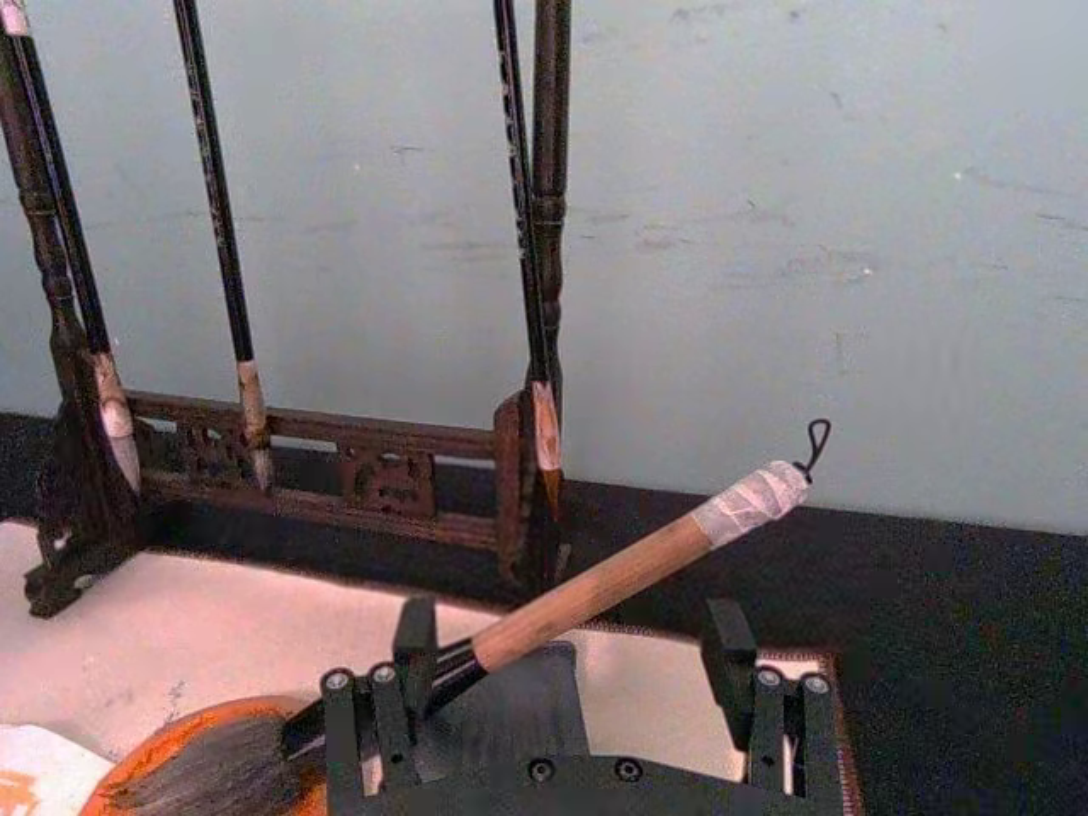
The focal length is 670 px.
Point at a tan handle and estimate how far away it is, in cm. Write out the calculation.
Position in the image: (776, 488)
Edges: (480, 661), (802, 474)
Apparent span = √((802 - 480)² + (661 - 474)²) = 372 px
Actual span ≈ 11.5 cm
Depth = focal length × actual span / apparent span = 670 × 11.5 / 372 = 20.7 cm
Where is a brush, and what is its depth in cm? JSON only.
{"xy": [250, 764], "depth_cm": 22.1}
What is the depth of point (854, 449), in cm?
42.3
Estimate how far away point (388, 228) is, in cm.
44.3
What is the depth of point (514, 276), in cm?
43.4
